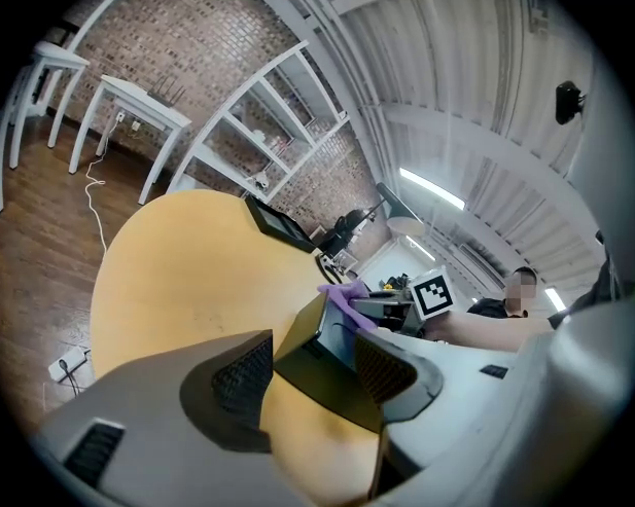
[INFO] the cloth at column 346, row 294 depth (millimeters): 313
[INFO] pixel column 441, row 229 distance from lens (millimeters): 3412
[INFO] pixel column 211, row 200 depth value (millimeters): 371
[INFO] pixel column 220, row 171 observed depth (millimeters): 1288
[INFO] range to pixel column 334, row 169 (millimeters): 2718
